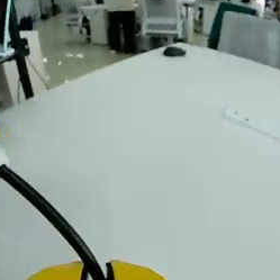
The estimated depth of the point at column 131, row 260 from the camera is 254 mm.
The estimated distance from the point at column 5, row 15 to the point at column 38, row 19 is 5285 mm.
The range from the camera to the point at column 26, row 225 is 282 mm.
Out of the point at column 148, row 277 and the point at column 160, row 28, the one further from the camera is the point at column 160, row 28.
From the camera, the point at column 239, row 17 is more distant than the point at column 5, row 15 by 516 mm.
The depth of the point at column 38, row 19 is 4687 mm.
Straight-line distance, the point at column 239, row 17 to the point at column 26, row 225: 1189 mm.
